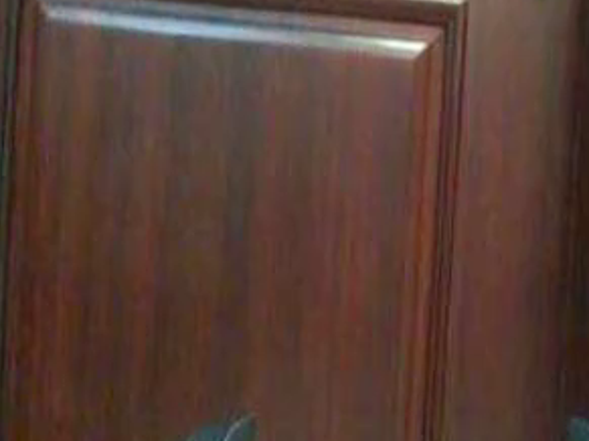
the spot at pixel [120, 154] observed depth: 68 centimeters
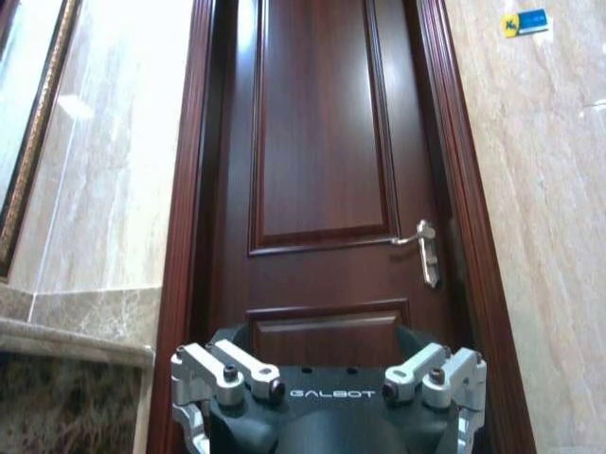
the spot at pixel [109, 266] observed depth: 88 centimeters
